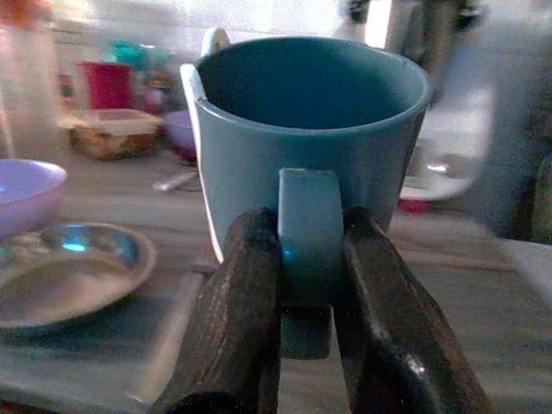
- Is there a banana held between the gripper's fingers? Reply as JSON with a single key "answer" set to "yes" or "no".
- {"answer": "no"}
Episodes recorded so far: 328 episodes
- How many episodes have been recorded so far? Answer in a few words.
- 328 episodes
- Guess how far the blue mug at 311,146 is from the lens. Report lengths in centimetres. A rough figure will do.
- 8cm or so.
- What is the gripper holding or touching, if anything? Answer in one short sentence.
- The gripper is holding a blue mug by its handle.
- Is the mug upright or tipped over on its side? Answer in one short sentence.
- The mug is upright.
